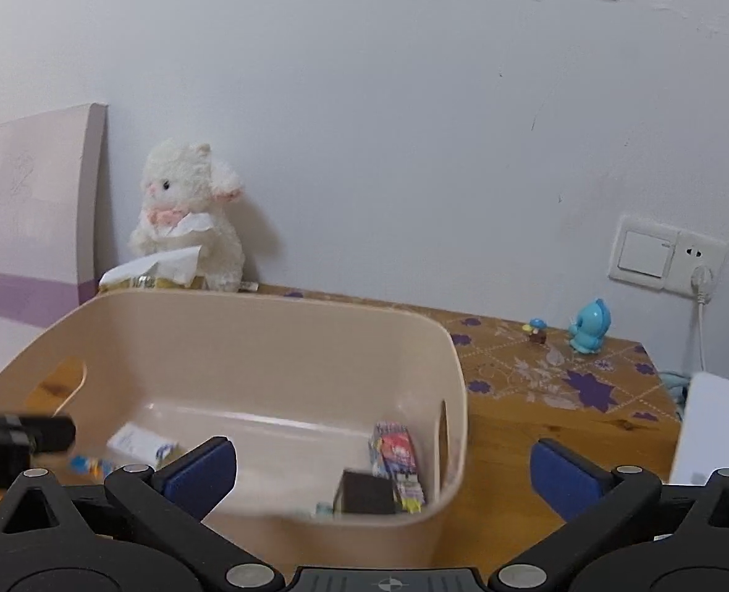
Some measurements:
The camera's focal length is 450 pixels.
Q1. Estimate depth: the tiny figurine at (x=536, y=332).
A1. 554 millimetres.

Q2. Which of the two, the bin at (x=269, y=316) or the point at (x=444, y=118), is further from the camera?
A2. The point at (x=444, y=118).

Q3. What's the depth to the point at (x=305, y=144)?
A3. 579 millimetres.

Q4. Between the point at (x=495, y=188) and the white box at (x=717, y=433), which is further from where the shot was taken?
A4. The point at (x=495, y=188).

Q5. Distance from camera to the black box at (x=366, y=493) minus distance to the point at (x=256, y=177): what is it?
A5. -351 millimetres.

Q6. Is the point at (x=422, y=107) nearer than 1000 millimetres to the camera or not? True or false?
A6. True.

